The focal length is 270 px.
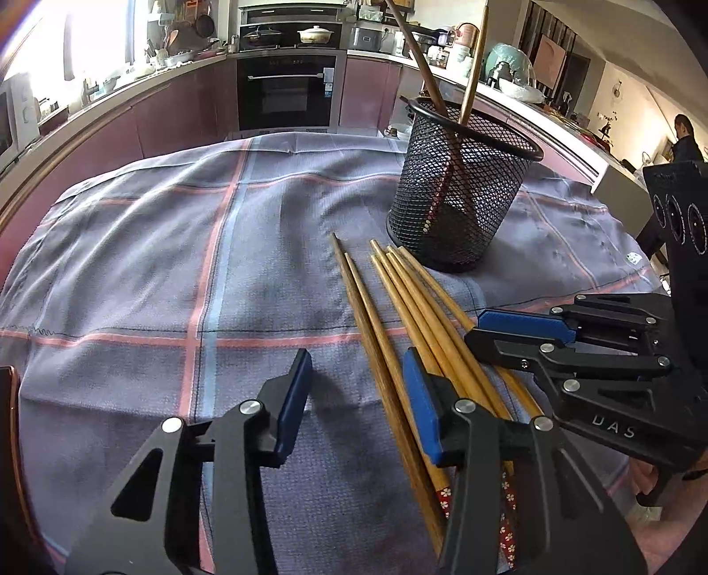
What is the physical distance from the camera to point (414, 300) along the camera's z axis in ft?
0.507

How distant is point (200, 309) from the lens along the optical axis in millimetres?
135

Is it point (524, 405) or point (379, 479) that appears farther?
point (524, 405)

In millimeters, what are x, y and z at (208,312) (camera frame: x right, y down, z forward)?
(-82, 15, 135)

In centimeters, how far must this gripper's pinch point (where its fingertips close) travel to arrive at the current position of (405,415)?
3.8

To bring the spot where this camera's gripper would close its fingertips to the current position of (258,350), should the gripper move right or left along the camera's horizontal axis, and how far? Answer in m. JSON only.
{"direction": "left", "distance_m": 0.048}

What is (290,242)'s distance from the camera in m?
0.177

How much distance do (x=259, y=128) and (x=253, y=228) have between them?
223.4 cm

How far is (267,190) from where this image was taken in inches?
8.26

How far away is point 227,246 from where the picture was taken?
0.549ft

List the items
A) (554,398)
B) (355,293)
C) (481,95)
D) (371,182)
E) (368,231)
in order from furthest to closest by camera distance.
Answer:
(481,95) > (371,182) > (368,231) > (355,293) > (554,398)

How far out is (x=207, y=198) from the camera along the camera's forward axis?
199 millimetres

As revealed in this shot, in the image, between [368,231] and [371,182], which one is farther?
[371,182]

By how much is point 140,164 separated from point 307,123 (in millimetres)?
2096

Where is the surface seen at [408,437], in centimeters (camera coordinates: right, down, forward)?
(2.3, 6.7, 10.6)

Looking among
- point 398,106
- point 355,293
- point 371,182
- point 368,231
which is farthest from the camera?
point 398,106

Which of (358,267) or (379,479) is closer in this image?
(379,479)

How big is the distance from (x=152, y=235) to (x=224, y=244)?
0.225 feet

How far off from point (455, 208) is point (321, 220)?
9.7 centimetres

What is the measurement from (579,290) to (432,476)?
0.216 meters

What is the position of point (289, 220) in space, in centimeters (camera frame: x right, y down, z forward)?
(-4.8, -4.7, 18.9)

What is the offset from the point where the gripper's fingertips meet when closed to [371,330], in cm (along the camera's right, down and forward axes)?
(0.8, -1.1, 1.2)

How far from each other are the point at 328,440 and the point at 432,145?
15.6cm

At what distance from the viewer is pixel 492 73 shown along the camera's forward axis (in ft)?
2.860

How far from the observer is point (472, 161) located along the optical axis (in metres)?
0.122

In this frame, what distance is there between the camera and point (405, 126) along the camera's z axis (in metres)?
1.644

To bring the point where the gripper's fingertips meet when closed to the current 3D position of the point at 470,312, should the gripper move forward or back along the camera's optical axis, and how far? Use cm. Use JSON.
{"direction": "forward", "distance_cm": 3.1}
